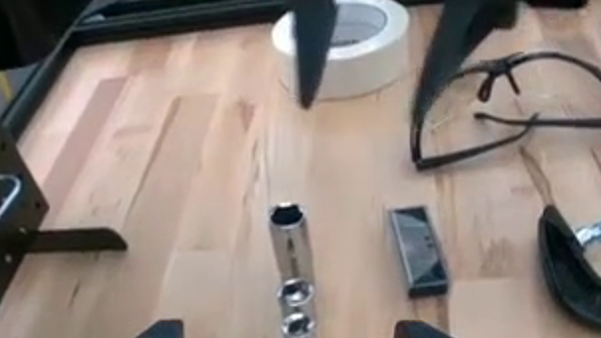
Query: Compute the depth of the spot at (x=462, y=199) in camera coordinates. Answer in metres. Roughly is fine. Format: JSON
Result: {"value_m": 0.43}
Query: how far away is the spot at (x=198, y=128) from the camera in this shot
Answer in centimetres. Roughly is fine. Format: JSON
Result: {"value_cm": 55}
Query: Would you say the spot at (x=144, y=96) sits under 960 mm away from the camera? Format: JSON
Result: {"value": true}
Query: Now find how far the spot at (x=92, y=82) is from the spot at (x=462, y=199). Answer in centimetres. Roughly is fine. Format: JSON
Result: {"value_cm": 39}
